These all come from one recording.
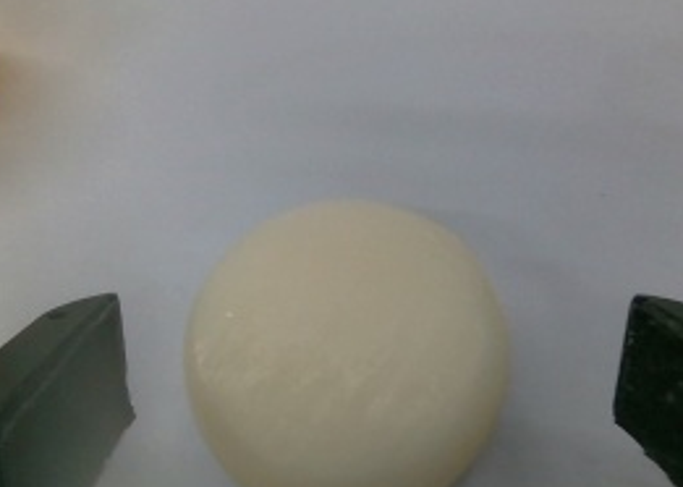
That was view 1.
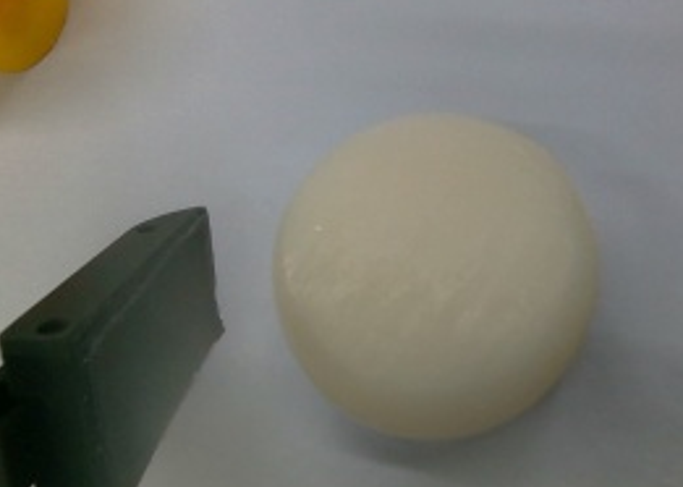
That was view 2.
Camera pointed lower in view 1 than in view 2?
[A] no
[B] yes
[A]
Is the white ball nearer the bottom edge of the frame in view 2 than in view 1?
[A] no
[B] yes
[A]
